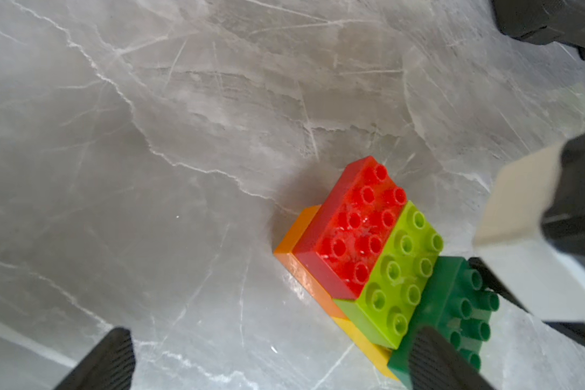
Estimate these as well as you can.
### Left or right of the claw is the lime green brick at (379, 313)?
right

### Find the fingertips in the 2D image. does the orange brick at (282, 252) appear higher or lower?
Higher.

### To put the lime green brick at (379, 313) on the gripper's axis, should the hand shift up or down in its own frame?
down

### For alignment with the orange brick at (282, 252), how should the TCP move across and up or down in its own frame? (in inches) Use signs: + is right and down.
[0.2, 1.8]

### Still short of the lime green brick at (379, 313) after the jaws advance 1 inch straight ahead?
Yes.

